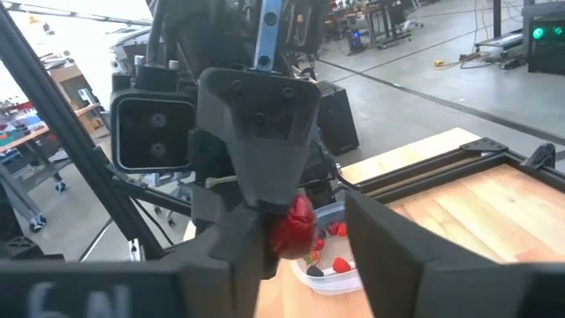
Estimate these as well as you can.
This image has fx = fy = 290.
How far are the pincers' tips from the red fruit at (340, 265)? 39.3 cm
